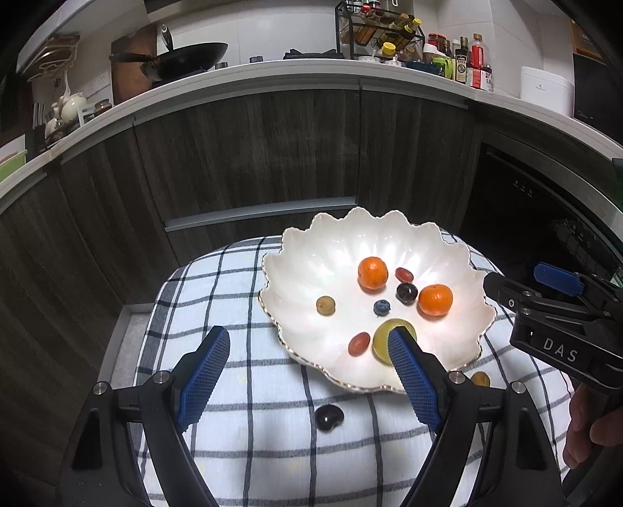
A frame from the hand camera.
> Estimate, in the real 3D scene, the distance from the surface at x=171, y=315 to the surface at x=208, y=283. In mm, please. Reply in plain English.
Between the surface at x=171, y=315 and the surface at x=208, y=283, the distance is 77 millimetres.
> Tell me how far into the scene the surface at x=331, y=191 sits, measured from the camera. In mm, please. Reply in plain English.
The surface at x=331, y=191 lies at roughly 644 millimetres from the camera.
> the camera and the white scalloped bowl at x=311, y=249 more than 200 millimetres apart? It may not be in the frame, in which case answer "NOT_FOUND".
Yes.
> Does this frame include the checked cloth?
Yes.
> In this picture, how far from the camera is the dark cherry at x=406, y=292, in mm? Reply in plain English. It may not be in the frame, in which case answer "NOT_FOUND".
Relative to the camera, the dark cherry at x=406, y=292 sits at a depth of 290 millimetres.
